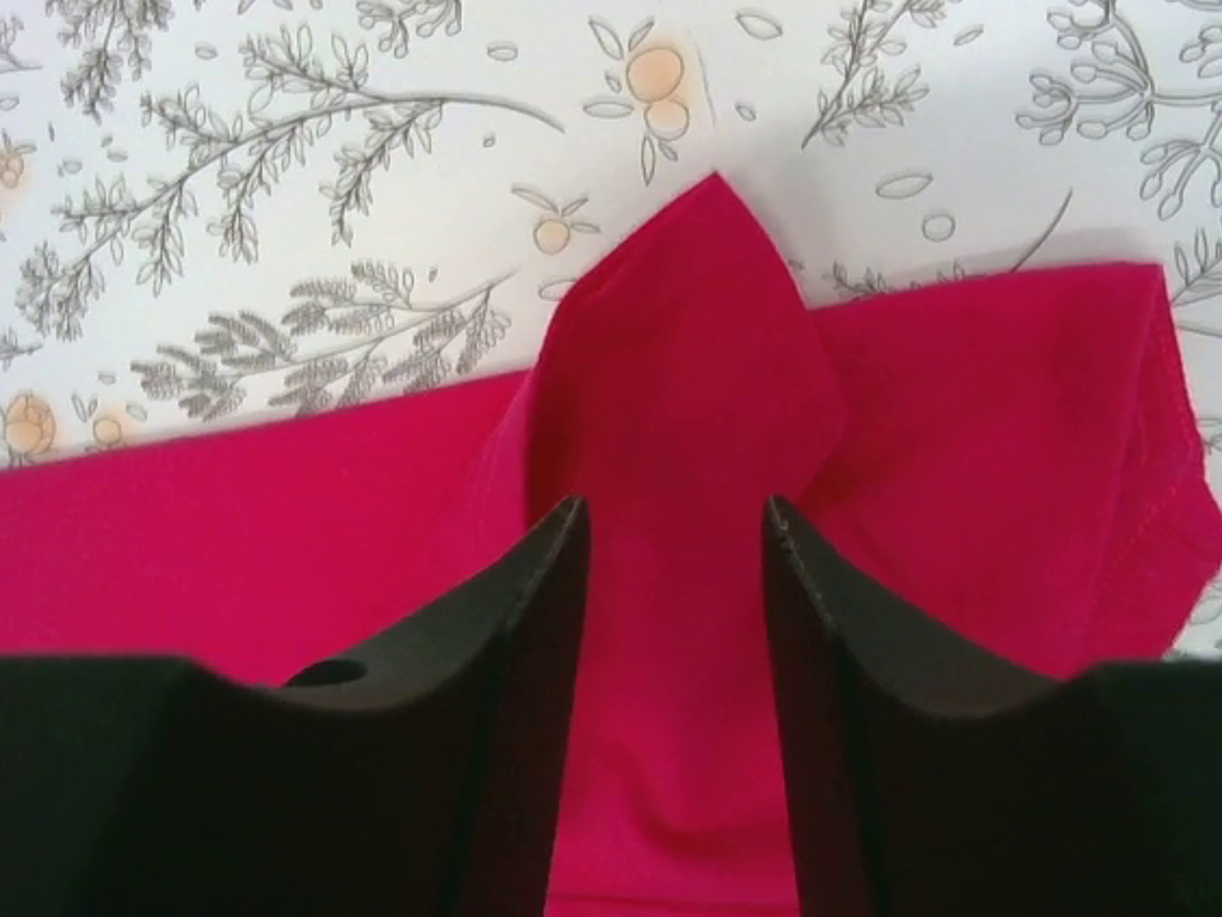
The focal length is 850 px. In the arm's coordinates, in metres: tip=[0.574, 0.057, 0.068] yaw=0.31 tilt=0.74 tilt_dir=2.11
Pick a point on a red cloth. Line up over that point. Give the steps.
Red cloth: pixel (986, 438)
Spot straight below the gripper: (713, 466)
Gap right in the image ≈ 0.058 m
Gap up in the image ≈ 0.007 m
Image right, in the arm's axes = (cos(yaw), sin(yaw)) = (cos(0.31), sin(0.31)) = (0.952, 0.305)
Image up, in the arm's axes = (-sin(yaw), cos(yaw)) = (-0.305, 0.952)
Move = gap right * image right + gap up * image up = 0.058 * (0.952, 0.305) + 0.007 * (-0.305, 0.952) = (0.053, 0.024) m
New position = tip + move = (0.574, 0.057) + (0.053, 0.024) = (0.627, 0.081) m
Length of the move = sqrt(0.053^2 + 0.024^2) = 0.058 m
Lined up before the move (within 0.02 m)? 0.058 >= 0.02, so no
